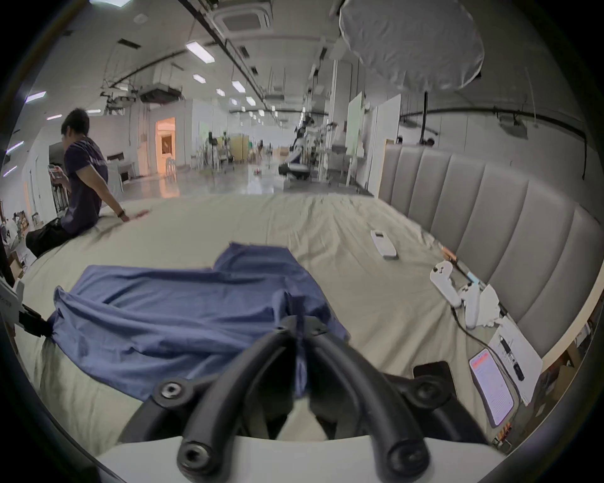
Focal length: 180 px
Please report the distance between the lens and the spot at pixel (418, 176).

623 mm

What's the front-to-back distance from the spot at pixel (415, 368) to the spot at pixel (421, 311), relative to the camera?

103 mm

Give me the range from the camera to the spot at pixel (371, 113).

2864 mm

